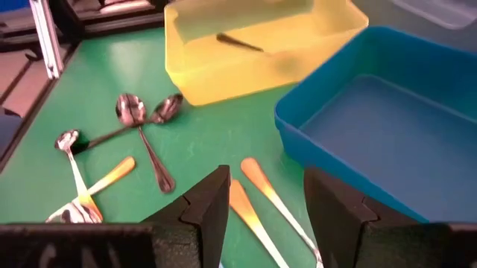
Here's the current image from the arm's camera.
Query: Straight-line distance, gripper fingertips to the plain metal spoon located at x=130, y=104?
[a] 279 mm
[b] 1173 mm
[c] 450 mm
[d] 726 mm
Result: a
